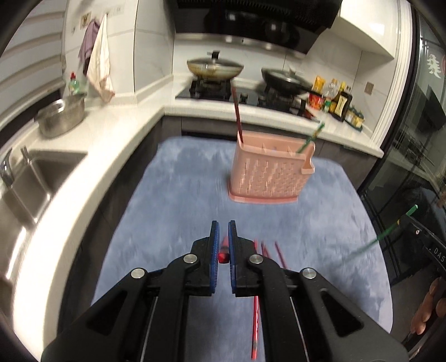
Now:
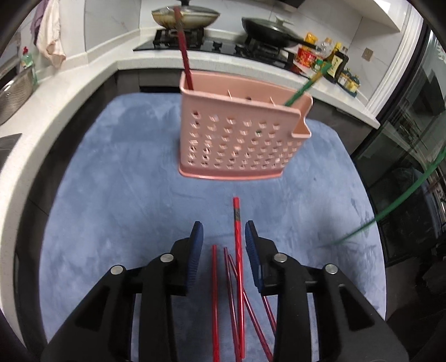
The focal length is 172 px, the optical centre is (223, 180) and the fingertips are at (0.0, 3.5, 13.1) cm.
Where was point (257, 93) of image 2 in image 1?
[280, 145]
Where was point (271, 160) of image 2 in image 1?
[289, 189]
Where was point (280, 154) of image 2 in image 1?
[295, 185]
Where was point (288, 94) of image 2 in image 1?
[299, 145]
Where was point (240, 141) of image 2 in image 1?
[271, 177]
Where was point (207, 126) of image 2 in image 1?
[251, 168]
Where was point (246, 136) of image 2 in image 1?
[274, 174]
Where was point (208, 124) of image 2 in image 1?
[253, 167]
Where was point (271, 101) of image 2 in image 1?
[288, 150]
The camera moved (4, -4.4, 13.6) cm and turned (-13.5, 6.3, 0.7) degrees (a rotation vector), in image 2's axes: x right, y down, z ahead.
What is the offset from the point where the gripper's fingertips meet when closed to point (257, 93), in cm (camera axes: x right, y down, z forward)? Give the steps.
In image 1: (280, 145)
Lens distortion: too large to triangulate
Estimated depth ≈ 21.6 cm
Right of the camera ≈ 4.8 cm
Down from the camera ≈ -12.2 cm
Offset = (right, down, depth) - fingertips = (4.8, -12.2, 21.6) - (0.0, 3.5, 13.1) = (4.8, -15.7, 8.5) cm
Between the fingers? no
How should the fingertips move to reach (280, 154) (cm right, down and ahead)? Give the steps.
In image 1: (295, 185)
Lens distortion: too large to triangulate
Estimated depth ≈ 25.1 cm
Right of the camera ≈ 8.7 cm
Down from the camera ≈ -4.1 cm
Offset = (right, down, depth) - fingertips = (8.7, -4.1, 25.1) - (0.0, 3.5, 13.1) = (8.7, -7.6, 12.0) cm
Between the fingers? no
